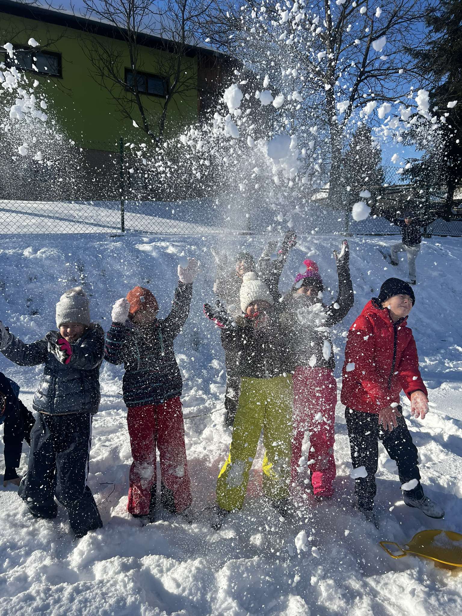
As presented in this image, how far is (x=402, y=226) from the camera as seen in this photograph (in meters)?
7.97

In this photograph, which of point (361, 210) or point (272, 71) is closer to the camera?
point (361, 210)

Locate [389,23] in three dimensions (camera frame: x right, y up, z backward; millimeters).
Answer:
(3950, 7101, -9047)

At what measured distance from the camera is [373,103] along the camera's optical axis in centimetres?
441

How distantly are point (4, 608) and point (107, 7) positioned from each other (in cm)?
1413

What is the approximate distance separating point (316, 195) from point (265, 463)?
9.31 metres

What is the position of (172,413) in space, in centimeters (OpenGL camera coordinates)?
(-38, -69, -235)

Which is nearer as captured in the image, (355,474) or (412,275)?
(355,474)

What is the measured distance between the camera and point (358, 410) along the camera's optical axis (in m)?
2.34

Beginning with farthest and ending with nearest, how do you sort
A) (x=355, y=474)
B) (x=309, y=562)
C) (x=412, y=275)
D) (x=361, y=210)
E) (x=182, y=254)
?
(x=412, y=275)
(x=182, y=254)
(x=361, y=210)
(x=355, y=474)
(x=309, y=562)

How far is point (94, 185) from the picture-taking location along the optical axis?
13.1 metres

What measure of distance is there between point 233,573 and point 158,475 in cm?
100

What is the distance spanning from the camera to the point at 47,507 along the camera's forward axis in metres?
2.20

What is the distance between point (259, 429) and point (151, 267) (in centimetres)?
454

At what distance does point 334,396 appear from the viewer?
2551mm

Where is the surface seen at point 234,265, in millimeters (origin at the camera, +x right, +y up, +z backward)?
(39, 475, -4074)

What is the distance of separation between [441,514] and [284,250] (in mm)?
2601

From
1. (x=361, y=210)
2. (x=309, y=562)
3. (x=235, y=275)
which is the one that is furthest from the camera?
(x=235, y=275)

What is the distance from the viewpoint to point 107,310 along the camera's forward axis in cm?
551

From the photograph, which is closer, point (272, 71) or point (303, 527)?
point (303, 527)

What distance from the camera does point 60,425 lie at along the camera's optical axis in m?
2.18

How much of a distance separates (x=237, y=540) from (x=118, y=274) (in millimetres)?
4869

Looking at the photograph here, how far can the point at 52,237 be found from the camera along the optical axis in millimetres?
6949
